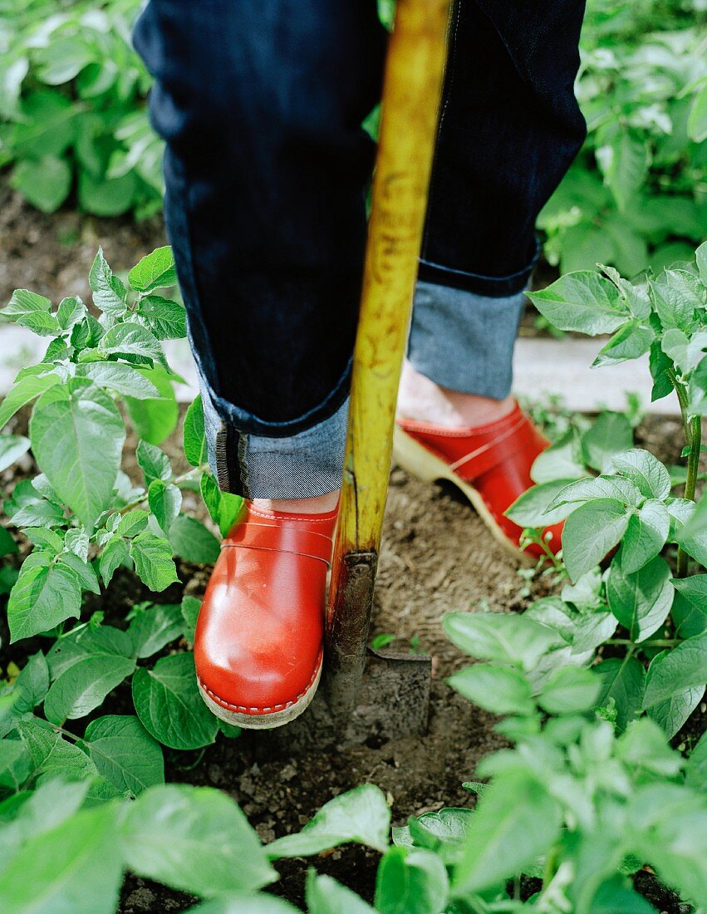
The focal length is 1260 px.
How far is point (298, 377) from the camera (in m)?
0.958
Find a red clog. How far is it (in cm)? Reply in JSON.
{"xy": [265, 617], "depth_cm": 105.0}
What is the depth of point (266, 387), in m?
0.956
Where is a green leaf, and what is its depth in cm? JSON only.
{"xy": [193, 841], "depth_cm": 76.3}
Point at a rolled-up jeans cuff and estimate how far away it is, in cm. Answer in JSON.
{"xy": [275, 456], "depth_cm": 102.0}
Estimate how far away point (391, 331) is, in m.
0.882
